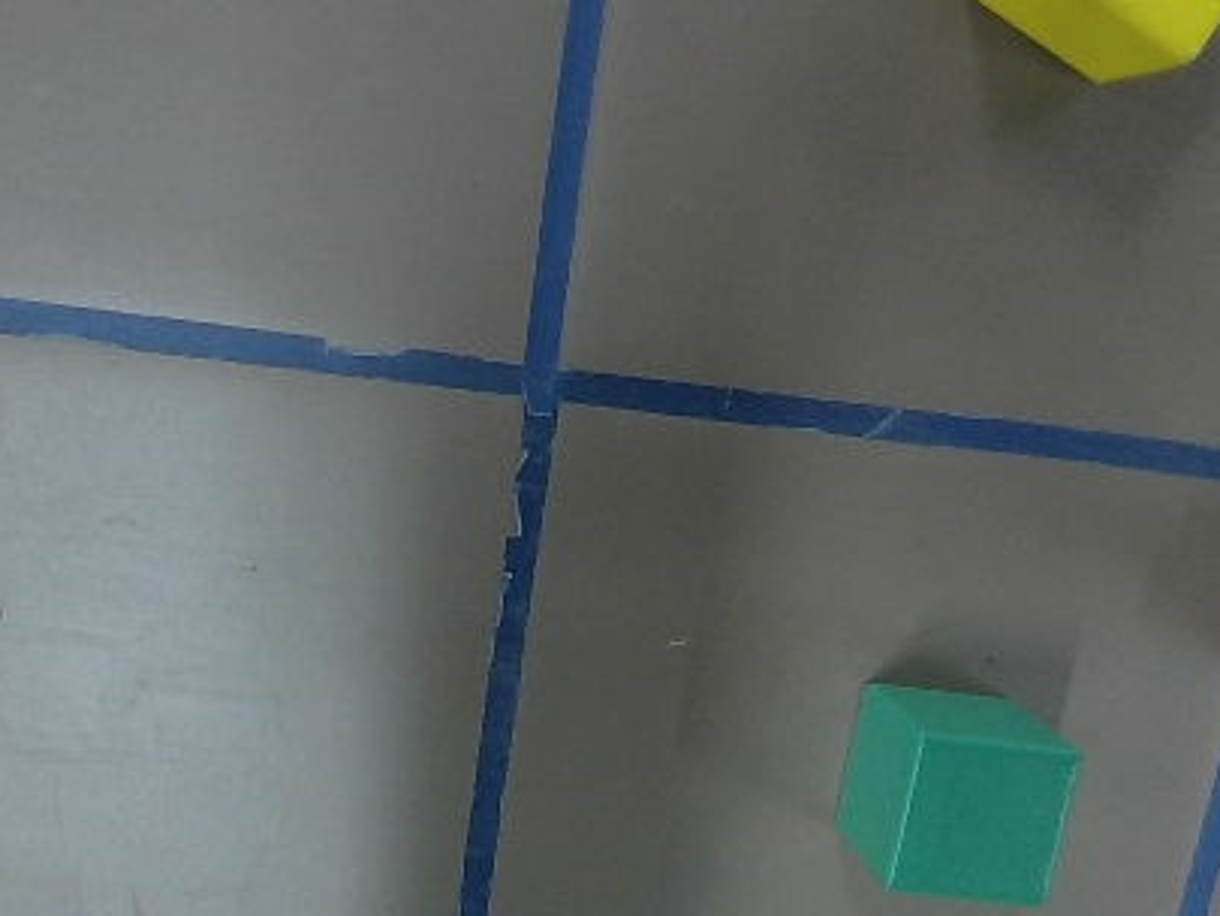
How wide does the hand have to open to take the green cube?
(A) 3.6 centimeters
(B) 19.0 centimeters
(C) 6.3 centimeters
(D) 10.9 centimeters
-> (C) 6.3 centimeters
